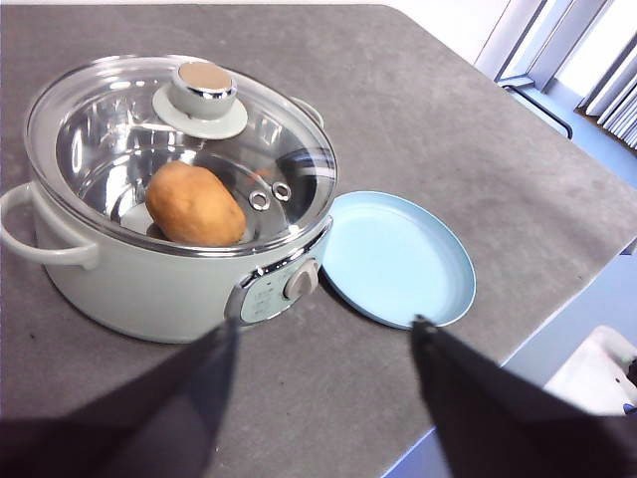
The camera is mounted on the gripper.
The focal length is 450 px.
The light-blue plate at (398, 258) is at a depth of 54 cm.
The spot at pixel (144, 266) is at a depth of 30 cm.
The orange-brown potato at (196, 205) is at a depth of 37 cm.
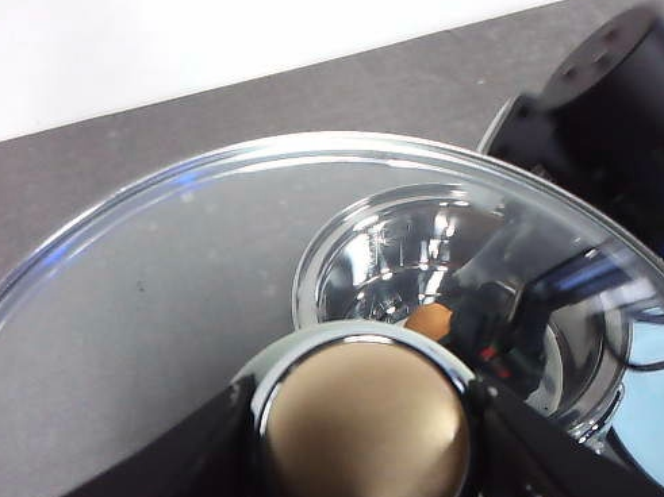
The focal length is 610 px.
The spot at pixel (299, 70) is at a depth of 88 cm.
The spot at pixel (290, 0) is at a depth of 80 cm.
The spot at pixel (265, 66) is at a depth of 86 cm.
